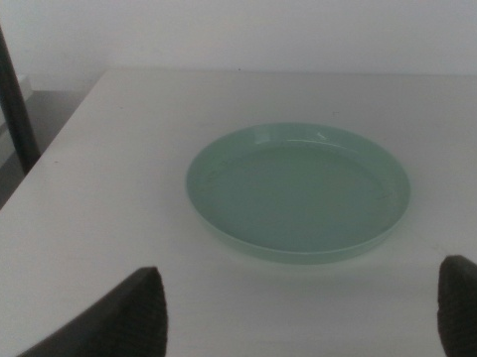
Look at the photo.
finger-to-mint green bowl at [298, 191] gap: 26 centimeters.
